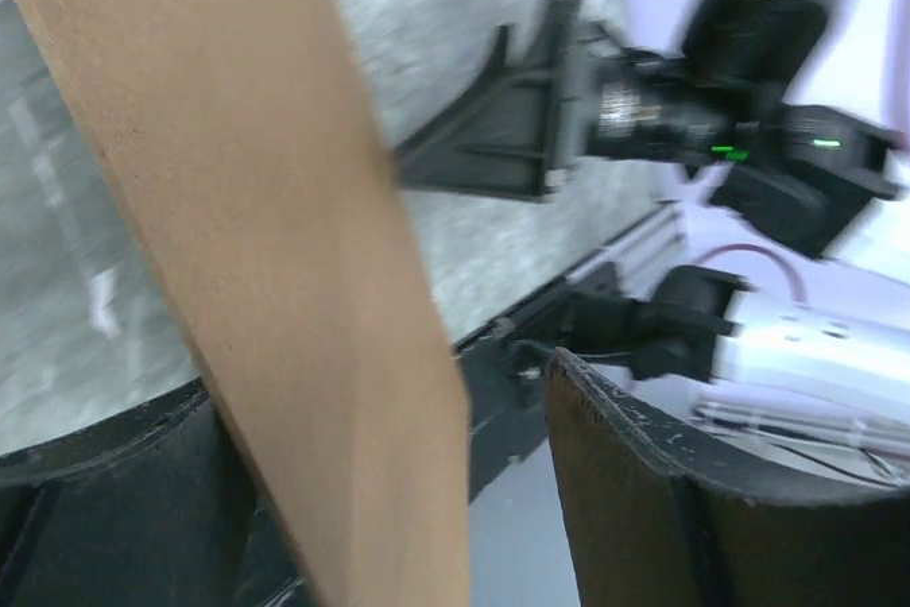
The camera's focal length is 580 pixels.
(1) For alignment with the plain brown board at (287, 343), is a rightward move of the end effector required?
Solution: nope
